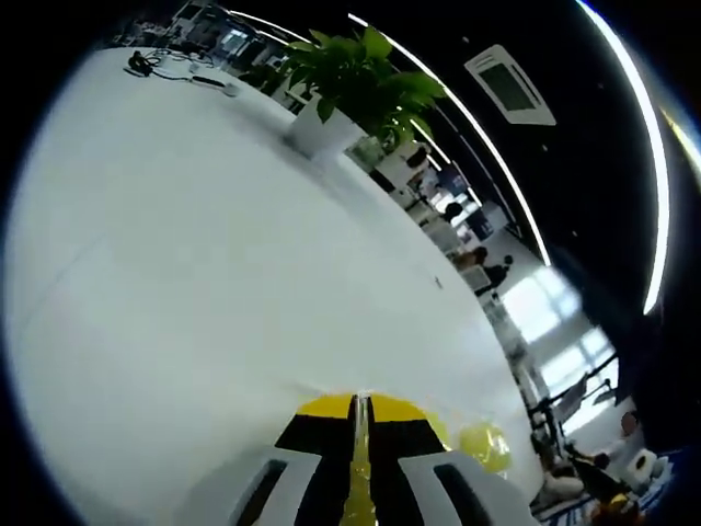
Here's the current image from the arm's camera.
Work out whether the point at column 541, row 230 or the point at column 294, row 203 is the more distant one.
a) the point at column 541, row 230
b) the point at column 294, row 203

a

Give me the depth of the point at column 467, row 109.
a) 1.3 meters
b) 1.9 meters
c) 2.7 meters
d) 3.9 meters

c

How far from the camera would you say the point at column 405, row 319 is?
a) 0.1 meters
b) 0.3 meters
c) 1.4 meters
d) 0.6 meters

b

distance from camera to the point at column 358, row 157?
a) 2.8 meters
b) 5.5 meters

a

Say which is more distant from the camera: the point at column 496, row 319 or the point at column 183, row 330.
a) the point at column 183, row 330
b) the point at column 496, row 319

b

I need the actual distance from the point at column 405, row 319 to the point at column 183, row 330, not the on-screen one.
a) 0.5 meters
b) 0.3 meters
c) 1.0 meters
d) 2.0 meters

b

